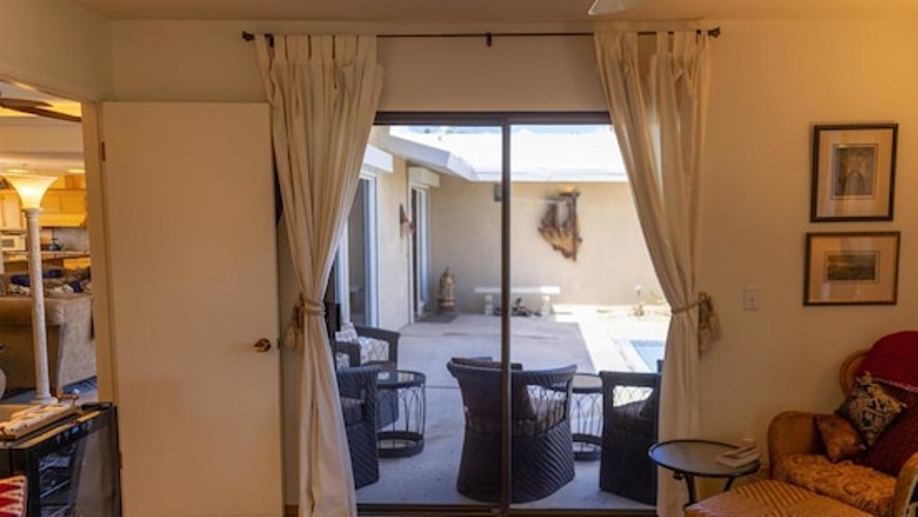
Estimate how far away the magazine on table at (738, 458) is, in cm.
276.8
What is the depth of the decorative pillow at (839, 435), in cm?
285.5
